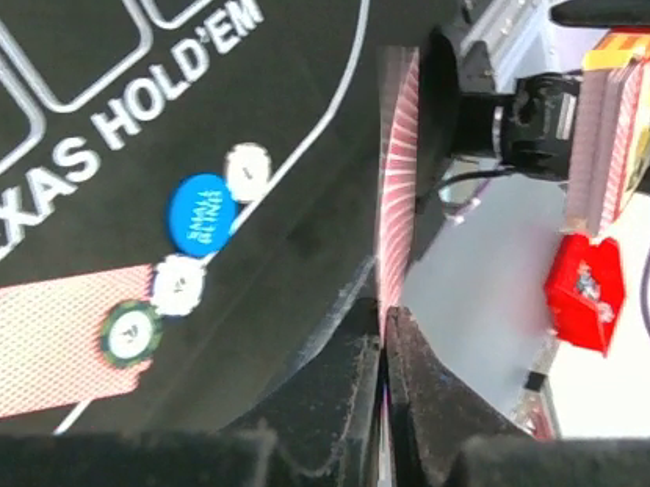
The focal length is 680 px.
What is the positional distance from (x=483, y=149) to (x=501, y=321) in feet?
1.028

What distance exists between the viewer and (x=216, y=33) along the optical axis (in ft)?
1.353

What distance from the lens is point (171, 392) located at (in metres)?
0.429

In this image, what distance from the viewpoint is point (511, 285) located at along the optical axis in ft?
2.780

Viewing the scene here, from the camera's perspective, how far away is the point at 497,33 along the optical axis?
0.714 m

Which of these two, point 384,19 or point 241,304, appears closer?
point 241,304

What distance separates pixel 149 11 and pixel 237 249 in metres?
0.157

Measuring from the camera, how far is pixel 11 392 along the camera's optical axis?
1.137ft

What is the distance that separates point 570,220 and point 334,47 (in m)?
0.304

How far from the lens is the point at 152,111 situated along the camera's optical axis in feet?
1.262

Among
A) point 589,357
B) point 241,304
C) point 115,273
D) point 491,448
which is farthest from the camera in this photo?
point 589,357

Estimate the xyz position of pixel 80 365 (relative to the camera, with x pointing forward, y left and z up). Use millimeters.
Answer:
(374, 128, -65)

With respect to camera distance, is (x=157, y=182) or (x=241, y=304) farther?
(x=241, y=304)

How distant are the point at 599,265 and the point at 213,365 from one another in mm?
708

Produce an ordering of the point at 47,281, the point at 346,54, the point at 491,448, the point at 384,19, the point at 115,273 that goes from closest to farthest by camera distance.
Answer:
the point at 491,448 → the point at 47,281 → the point at 115,273 → the point at 346,54 → the point at 384,19

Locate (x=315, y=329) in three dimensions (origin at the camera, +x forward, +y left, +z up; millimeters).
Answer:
(534, 6, -67)

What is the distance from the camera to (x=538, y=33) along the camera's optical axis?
79.7 centimetres

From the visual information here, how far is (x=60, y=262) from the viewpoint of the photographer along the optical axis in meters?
0.356

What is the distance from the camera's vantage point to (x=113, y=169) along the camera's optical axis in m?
0.371

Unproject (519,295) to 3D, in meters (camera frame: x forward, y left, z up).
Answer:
(0.880, -0.259, -0.069)

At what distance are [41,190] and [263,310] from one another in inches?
7.33

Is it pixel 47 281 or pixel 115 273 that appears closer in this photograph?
pixel 47 281

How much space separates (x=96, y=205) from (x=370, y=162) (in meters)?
0.254
